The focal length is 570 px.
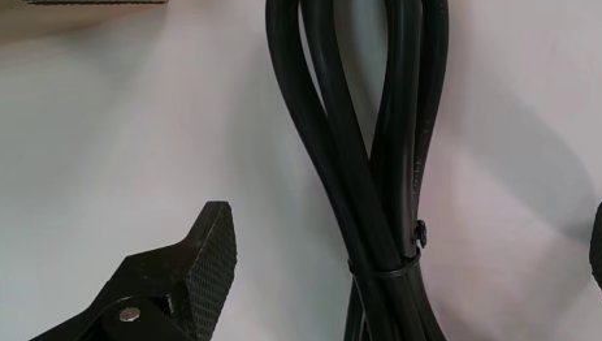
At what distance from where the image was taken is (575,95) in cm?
13.8

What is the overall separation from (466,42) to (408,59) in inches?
0.85

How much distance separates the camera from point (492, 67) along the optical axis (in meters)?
0.144

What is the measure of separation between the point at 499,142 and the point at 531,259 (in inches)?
1.41

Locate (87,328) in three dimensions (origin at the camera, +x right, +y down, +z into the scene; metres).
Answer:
(-0.039, 0.029, 0.111)

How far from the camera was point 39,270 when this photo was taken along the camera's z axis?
24.0 centimetres

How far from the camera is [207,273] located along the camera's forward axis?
13.9cm

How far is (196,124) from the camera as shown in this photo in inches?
7.36

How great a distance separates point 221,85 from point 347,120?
54 millimetres

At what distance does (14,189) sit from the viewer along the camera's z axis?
0.230 metres

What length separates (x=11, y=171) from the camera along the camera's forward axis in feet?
0.747

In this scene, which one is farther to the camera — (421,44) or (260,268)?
(260,268)

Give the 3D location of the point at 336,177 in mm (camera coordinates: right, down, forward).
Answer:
(9, 2, 145)

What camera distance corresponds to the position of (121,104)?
197 mm

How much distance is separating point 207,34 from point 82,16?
0.037 m

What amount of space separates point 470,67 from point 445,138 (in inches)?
0.82

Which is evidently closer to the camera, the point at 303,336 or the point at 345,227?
the point at 345,227

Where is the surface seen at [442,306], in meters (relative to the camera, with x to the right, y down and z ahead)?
(0.044, 0.042, 0.171)

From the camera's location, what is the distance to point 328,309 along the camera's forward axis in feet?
0.616

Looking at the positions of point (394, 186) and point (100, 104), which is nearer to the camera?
point (394, 186)

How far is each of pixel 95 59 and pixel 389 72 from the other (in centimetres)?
10.5
